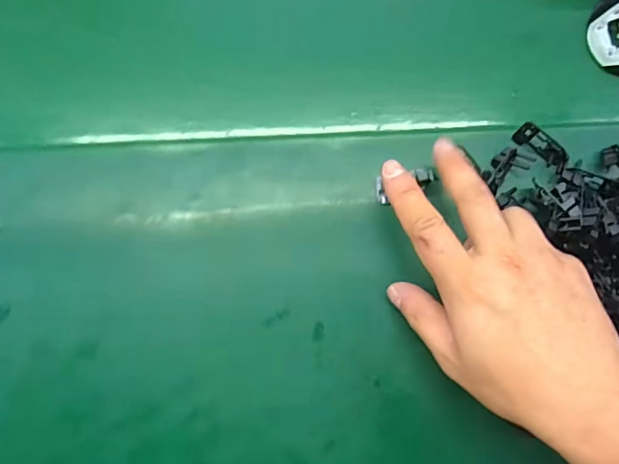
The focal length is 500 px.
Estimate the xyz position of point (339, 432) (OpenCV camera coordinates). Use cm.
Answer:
(2.2, 13.6, 33.6)

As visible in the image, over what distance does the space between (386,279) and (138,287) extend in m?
0.17

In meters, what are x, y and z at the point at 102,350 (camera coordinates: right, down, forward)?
(-0.133, 0.079, 0.360)

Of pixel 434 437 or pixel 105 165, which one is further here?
pixel 105 165

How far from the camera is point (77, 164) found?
373mm

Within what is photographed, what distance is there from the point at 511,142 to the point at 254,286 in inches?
8.39

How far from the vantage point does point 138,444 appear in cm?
34.6

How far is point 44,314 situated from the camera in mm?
368

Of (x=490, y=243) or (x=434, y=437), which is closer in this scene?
(x=490, y=243)

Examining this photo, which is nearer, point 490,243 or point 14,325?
point 490,243

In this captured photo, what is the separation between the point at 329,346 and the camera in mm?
346

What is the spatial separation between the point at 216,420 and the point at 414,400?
0.436 feet

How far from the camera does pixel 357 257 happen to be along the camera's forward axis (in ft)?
1.15

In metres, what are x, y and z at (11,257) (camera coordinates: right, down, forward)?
(-0.194, 0.017, 0.374)

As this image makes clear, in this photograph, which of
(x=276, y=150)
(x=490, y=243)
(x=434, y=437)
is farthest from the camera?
(x=276, y=150)

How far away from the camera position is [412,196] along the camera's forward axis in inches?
11.49

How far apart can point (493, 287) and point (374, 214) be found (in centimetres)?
11.5

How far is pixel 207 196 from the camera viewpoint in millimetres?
364

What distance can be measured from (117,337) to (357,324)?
0.16m

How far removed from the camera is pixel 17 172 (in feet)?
1.24

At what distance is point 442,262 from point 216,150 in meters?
0.18

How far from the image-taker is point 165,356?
1.159ft

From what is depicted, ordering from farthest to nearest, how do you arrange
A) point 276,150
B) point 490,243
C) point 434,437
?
1. point 276,150
2. point 434,437
3. point 490,243
